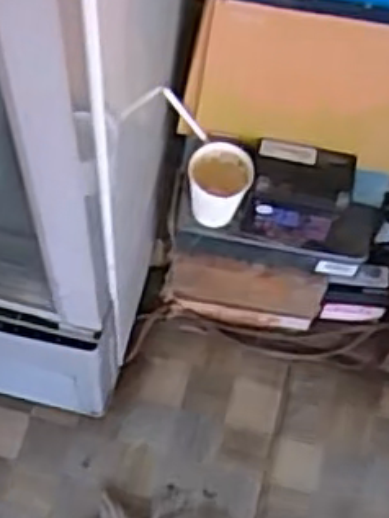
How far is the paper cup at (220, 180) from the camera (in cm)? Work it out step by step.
Endpoints: (220, 141), (220, 229)
True span ≈ 10.0 cm
Span in the image = 229 - 141 = 88 px
Focal length ≈ 970 px
Distance from the camera = focal length · true span / span in the image = 970 · 10.0 / 88 = 110.2 cm
